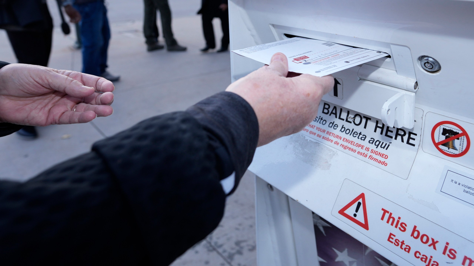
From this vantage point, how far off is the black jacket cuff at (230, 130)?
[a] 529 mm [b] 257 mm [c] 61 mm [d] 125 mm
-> [a] 529 mm
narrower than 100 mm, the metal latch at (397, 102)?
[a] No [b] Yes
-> [b] Yes
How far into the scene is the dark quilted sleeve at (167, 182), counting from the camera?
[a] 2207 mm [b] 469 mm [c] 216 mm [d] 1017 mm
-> [b] 469 mm
